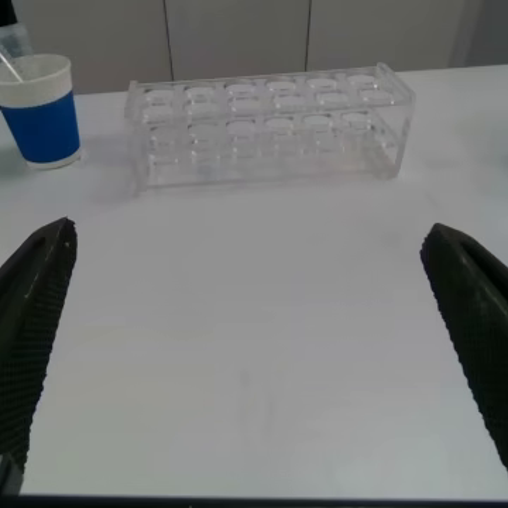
1. From the image, estimate how long the blue-and-white paper cup really is.
approx. 10.4 centimeters
2. Could you tell me the width of the blue-and-white paper cup?
approx. 6.3 centimeters
3. How far into the scene is the blue-and-white paper cup, counting from the camera?
approx. 40.4 centimeters
